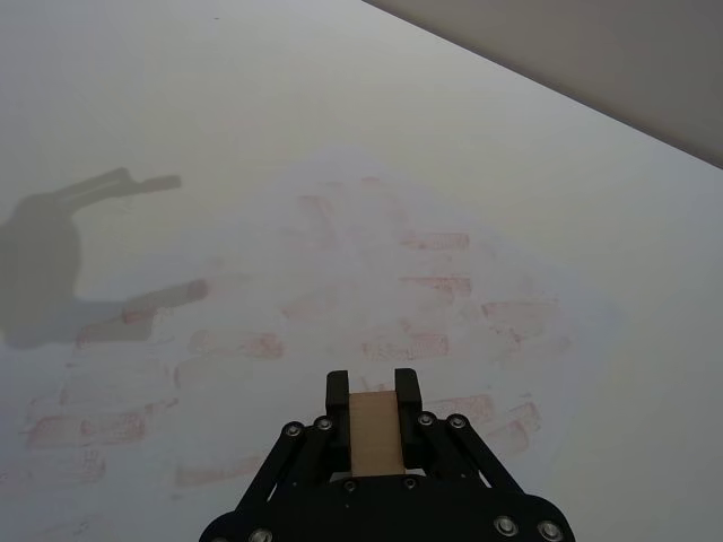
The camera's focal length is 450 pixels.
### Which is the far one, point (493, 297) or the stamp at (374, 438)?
It would be point (493, 297).

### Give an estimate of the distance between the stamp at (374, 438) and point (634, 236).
Straight line: 22.5 cm.

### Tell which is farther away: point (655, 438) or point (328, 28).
It would be point (328, 28).

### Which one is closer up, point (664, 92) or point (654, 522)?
Point (654, 522), I think.

